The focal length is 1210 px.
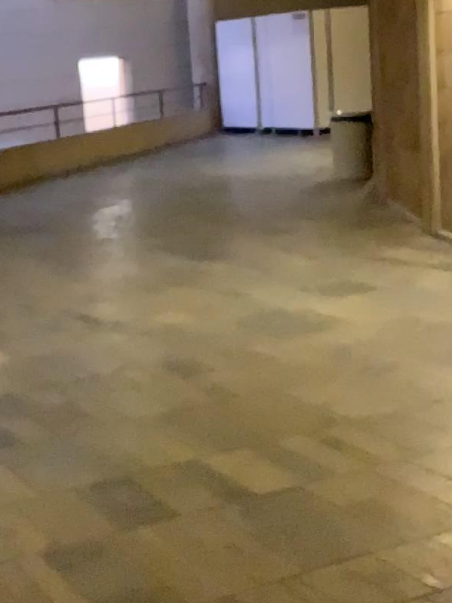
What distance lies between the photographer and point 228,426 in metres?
4.77

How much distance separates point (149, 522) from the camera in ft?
12.7

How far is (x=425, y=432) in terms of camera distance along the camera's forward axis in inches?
179

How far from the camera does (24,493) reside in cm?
417

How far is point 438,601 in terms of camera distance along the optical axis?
3.23 meters

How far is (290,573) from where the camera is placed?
3.45 m
